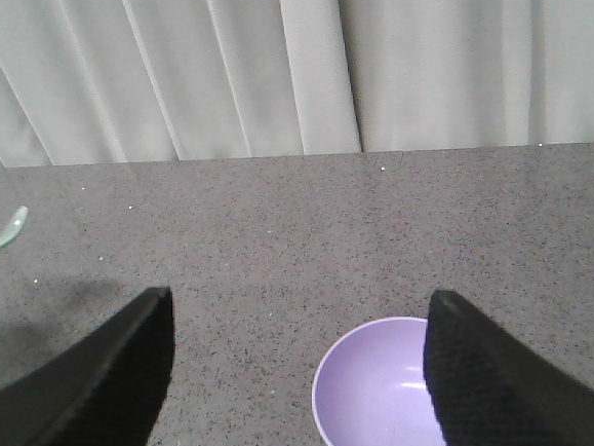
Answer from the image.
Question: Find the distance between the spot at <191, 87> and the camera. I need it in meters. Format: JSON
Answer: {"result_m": 0.79}

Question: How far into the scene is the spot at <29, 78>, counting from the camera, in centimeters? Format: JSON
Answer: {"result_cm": 86}

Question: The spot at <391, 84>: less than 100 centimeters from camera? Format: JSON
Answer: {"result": true}

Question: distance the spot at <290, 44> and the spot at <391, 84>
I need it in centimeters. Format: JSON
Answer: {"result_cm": 15}

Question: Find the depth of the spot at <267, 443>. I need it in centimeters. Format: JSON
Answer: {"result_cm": 42}

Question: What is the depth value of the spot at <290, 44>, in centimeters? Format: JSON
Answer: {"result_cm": 70}

